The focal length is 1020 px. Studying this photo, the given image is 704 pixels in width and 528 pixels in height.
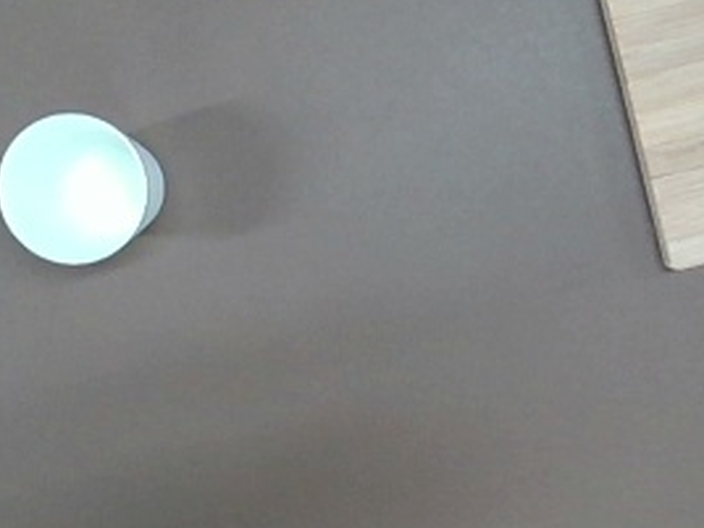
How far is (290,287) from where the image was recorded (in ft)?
1.99

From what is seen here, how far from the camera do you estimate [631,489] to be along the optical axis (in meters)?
0.60

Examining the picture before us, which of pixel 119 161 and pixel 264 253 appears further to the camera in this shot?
pixel 264 253

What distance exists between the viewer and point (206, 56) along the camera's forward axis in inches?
23.48

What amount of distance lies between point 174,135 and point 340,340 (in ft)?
0.51

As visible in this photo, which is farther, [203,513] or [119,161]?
[203,513]

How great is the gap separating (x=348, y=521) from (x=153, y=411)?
0.13 meters

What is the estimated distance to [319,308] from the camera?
0.60 metres

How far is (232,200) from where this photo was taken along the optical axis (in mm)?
603

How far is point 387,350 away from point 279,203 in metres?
0.11

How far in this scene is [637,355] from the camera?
59.5cm

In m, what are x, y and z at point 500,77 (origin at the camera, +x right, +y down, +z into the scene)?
(0.086, -0.108, 0.586)

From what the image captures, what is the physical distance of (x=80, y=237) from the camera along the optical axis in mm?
537

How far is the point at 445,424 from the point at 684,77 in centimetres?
24.5

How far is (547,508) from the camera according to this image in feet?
1.99

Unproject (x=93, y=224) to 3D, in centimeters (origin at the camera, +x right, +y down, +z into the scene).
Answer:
(-13.4, -2.1, 53.9)

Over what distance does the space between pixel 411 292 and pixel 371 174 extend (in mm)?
73

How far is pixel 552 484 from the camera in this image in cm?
60.5

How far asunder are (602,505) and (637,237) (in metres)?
0.16

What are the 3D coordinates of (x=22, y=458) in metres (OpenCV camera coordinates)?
(-0.198, 0.117, 0.625)
